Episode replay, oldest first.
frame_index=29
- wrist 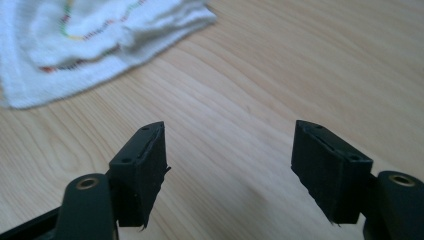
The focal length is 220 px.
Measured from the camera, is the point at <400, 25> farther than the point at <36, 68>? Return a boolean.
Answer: True
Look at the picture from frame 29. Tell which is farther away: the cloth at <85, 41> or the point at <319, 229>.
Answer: cloth at <85, 41>
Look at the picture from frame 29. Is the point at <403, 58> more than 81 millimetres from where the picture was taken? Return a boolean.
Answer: True
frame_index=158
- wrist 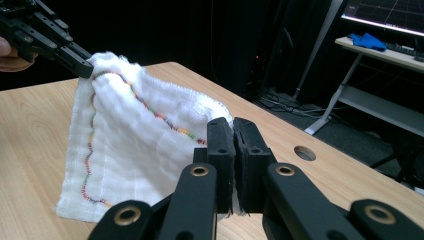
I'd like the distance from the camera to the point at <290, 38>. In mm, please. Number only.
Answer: 1882
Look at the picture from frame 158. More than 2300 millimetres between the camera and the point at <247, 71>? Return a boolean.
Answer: False
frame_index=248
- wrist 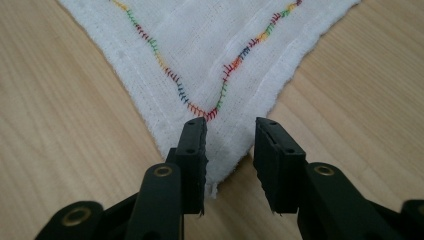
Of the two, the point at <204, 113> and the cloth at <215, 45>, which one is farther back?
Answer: cloth at <215, 45>
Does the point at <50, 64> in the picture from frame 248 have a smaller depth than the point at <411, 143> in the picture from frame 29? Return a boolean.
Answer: True
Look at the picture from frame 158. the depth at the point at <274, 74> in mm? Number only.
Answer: 2143
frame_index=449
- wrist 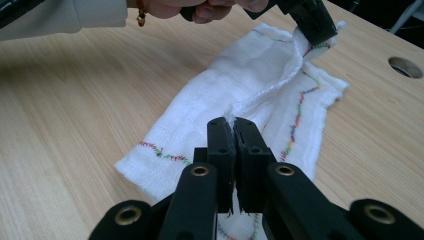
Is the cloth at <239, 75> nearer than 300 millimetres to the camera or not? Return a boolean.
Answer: True
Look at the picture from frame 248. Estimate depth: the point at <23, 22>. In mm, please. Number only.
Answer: 132
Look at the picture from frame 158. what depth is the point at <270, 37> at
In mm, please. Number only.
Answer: 1683
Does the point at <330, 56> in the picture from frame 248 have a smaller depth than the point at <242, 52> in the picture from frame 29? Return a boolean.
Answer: True
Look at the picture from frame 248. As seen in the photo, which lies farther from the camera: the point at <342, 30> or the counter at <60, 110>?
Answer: point at <342, 30>
